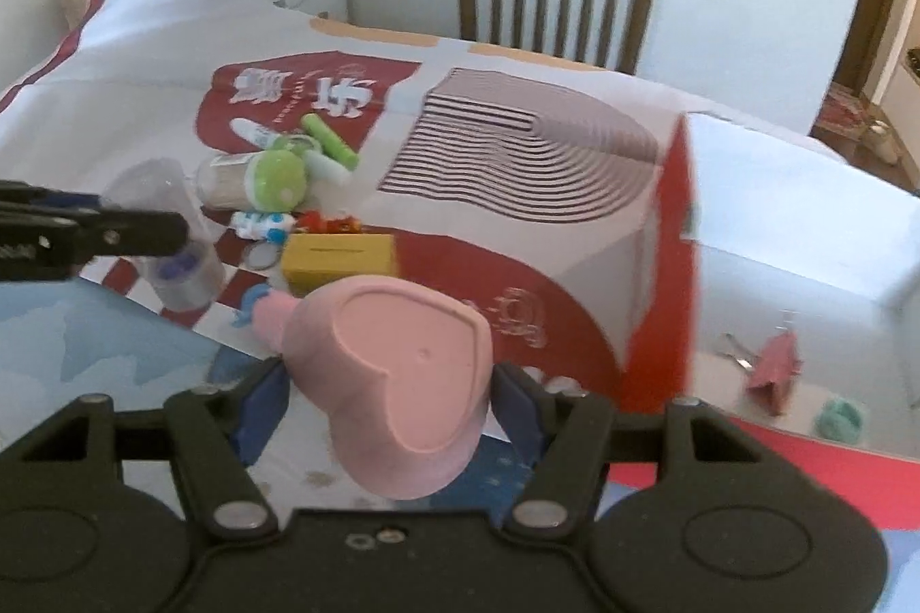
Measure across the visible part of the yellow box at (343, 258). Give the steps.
True span ≈ 7.6 cm
Endpoints: (279, 267), (395, 251)
Apparent span = sqrt((395 - 279)^2 + (267 - 251)^2) = 117 px
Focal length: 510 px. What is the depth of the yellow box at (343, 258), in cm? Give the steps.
Distance = focal length * true span / apparent span = 510 * 7.6 / 117 = 33.1 cm
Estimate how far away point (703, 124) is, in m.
0.28
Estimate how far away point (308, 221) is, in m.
0.35
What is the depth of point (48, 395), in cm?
29.5
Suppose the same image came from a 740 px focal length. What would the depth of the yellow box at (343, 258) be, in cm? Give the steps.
Distance = focal length * true span / apparent span = 740 * 7.6 / 117 = 48.1 cm
